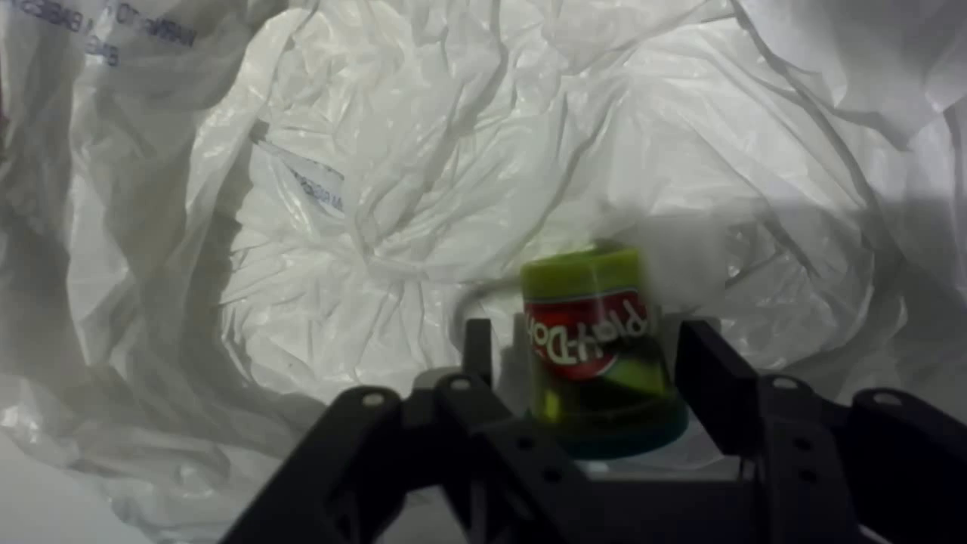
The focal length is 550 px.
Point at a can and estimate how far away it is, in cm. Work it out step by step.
Location: (593, 340)
Edges: (532, 373), (659, 337)
Apparent size = sqrt((659 - 532)^2 + (373 - 337)^2) = 132 px
Actual size: about 3.8 cm
Depth = focal length * actual size / apparent size = 550 * 3.8 / 132 = 15.8 cm
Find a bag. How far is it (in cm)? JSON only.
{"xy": [393, 174], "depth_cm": 18.9}
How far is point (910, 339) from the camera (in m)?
0.16
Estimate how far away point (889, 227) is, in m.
0.15
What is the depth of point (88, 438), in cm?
15.8
